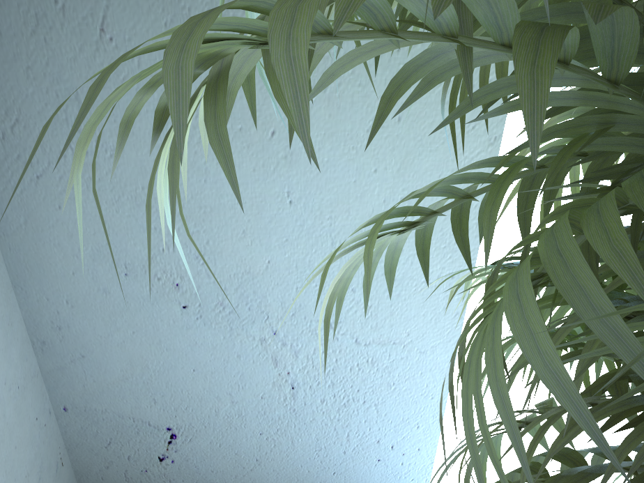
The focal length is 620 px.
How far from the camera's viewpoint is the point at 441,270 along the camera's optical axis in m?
1.50

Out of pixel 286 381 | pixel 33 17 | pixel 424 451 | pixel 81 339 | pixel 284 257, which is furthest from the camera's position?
pixel 424 451

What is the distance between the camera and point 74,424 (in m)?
1.78

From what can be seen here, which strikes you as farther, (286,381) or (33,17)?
(286,381)

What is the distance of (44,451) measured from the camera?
169cm

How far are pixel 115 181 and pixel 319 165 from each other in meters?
0.44

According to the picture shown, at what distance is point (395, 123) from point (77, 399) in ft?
3.83

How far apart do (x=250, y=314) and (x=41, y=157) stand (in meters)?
0.60

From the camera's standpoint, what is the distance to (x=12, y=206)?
1375 millimetres

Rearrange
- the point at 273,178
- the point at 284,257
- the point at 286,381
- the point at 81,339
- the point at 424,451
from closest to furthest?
the point at 273,178 → the point at 284,257 → the point at 81,339 → the point at 286,381 → the point at 424,451

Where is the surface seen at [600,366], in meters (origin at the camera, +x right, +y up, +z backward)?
(0.24, -0.11, -0.52)

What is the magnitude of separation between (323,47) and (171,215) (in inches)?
3.9

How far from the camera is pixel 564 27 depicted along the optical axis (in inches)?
8.0

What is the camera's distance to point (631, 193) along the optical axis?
21cm

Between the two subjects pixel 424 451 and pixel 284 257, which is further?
pixel 424 451

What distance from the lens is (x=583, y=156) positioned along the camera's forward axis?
0.37 m

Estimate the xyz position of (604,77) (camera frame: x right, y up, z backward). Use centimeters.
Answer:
(12, 7, -25)

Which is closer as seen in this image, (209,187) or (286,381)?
(209,187)

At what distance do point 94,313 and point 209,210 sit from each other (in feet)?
1.43

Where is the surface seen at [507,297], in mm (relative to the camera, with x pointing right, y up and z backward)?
(67, -20, -223)

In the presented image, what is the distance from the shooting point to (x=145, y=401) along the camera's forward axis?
1.74m

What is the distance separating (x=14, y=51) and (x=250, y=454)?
1.28m

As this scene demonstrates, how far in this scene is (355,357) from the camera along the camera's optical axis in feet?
5.44
